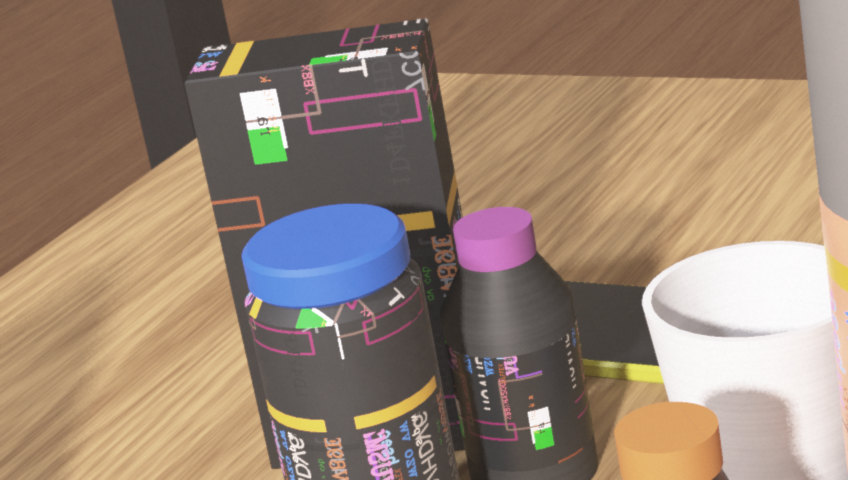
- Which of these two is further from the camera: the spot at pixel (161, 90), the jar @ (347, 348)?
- the spot at pixel (161, 90)
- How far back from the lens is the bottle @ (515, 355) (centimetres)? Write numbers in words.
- eighty-one centimetres
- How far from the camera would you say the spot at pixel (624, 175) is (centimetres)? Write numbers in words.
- one hundred twelve centimetres
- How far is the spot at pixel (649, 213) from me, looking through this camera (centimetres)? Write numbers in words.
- one hundred seven centimetres
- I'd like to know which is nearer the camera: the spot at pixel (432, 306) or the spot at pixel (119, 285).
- the spot at pixel (432, 306)
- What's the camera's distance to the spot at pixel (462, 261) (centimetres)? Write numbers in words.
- eighty-one centimetres
